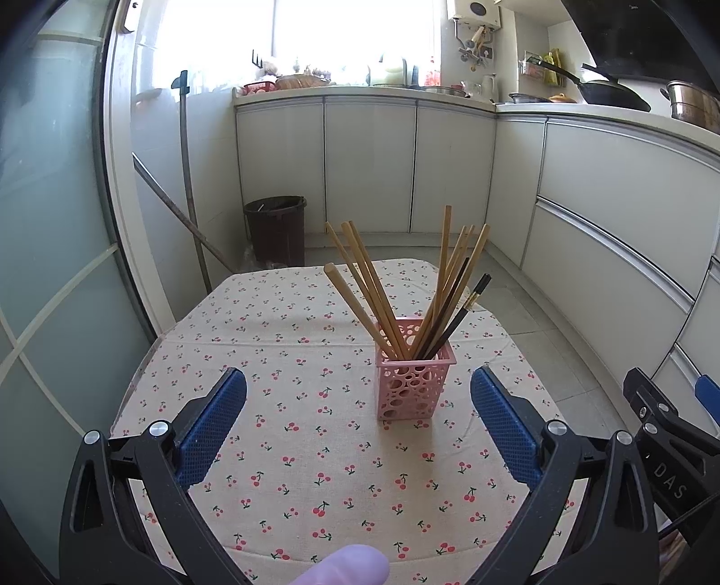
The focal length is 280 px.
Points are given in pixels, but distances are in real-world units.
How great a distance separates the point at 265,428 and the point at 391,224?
116.6 cm

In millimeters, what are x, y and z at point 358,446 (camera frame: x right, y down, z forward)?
(-1, 169, 274)

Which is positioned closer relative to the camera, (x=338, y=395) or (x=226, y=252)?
(x=338, y=395)

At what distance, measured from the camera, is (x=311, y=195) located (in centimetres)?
120.2

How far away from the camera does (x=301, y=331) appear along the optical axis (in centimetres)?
43.8

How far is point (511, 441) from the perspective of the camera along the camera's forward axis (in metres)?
0.066

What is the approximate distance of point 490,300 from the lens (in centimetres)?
99.0

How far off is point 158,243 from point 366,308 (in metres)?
0.559

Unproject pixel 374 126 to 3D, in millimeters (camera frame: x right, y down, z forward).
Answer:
(62, -723, 1045)

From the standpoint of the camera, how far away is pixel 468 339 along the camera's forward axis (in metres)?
0.423

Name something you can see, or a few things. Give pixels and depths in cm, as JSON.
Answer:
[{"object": "dark bin", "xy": [276, 230], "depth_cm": 99.0}, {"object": "cherry-print tablecloth", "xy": [288, 450], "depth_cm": 26.5}]

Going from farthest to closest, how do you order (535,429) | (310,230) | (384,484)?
(310,230) > (384,484) > (535,429)

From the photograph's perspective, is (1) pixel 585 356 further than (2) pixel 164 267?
Yes

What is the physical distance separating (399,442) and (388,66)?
5.709ft

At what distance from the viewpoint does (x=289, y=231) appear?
1020 mm

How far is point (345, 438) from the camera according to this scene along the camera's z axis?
283 millimetres

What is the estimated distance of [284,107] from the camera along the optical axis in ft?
3.175

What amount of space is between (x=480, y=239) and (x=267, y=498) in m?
0.344
